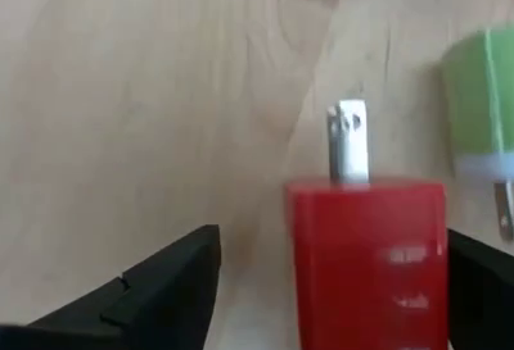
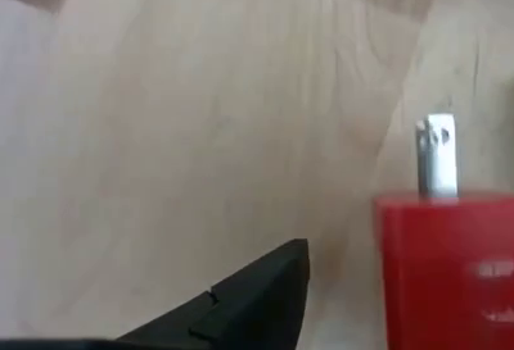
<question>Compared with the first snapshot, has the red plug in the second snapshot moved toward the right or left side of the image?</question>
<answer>right</answer>
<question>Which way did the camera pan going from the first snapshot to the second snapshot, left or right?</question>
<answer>left</answer>
